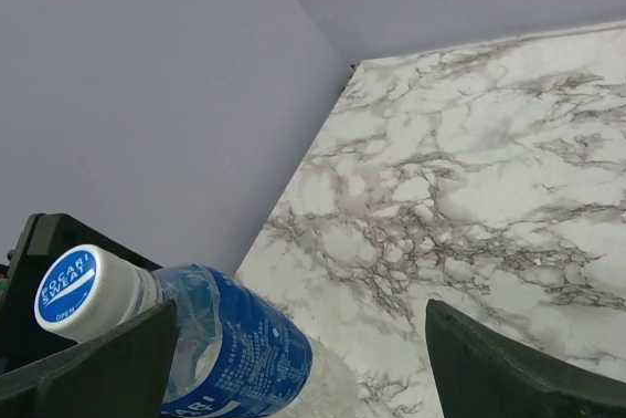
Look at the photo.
1. Between the cap at (86, 294) and the bottle at (243, 364), which would min() with key set to pixel x return, the bottle at (243, 364) or the cap at (86, 294)?
the cap
2. Would a small pan to the left move the cap at (86, 294) closer to the edge of the picture?
no
3. To drag a selection box from the center of the bottle at (243, 364) to the center of the cap at (86, 294) in top-origin pixel coordinates, would the y displacement be negative or positive?
negative
